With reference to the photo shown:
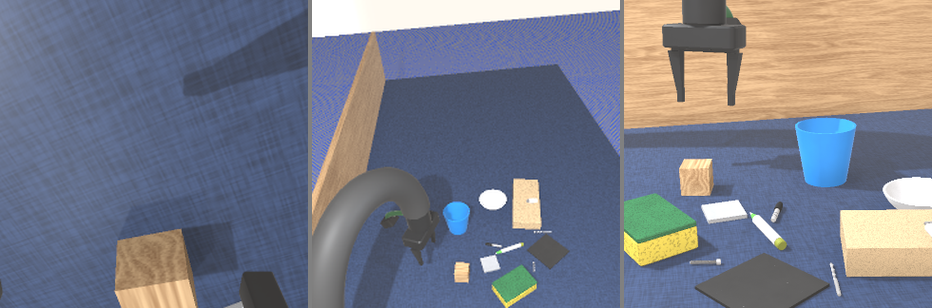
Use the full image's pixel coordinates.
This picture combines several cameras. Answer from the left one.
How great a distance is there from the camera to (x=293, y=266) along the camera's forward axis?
271 millimetres

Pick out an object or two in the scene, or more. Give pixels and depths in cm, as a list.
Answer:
- cube (156, 283): 21.8 cm

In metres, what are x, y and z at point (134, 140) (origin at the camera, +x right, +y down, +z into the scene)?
(-0.010, -0.007, 0.219)

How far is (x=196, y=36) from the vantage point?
0.193 m

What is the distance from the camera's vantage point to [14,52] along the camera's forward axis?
0.631 ft

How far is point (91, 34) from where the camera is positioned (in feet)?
0.624

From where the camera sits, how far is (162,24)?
190 millimetres

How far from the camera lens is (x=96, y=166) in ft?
0.742

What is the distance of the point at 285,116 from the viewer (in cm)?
21.6

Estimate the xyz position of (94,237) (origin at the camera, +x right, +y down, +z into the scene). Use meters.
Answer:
(-0.037, 0.052, 0.252)

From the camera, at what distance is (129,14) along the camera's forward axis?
0.187 metres

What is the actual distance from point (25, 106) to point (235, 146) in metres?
0.111

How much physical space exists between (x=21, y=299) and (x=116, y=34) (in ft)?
0.640
